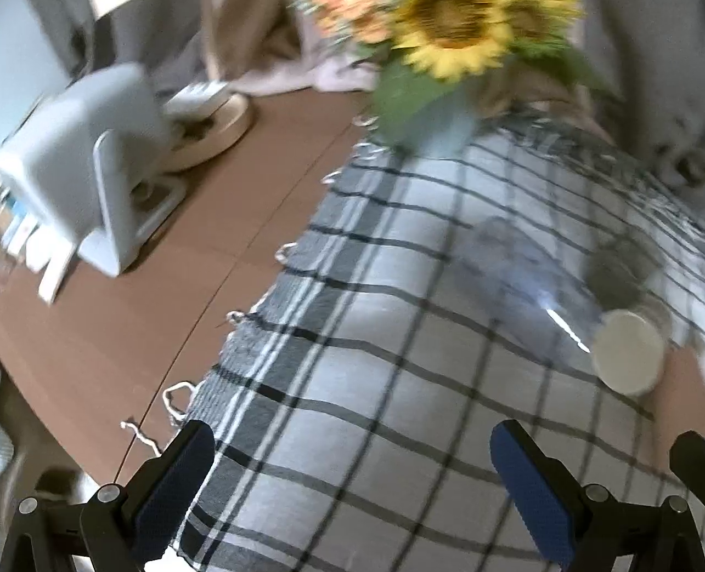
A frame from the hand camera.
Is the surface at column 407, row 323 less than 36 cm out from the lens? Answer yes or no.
yes
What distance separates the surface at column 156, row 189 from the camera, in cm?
approx. 36.6 cm
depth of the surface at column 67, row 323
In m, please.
approx. 0.279 m
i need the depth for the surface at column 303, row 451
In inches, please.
approx. 8.5 in
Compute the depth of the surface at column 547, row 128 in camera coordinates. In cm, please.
approx. 39.4 cm
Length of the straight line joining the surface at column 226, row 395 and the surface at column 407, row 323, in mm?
approx. 155 mm
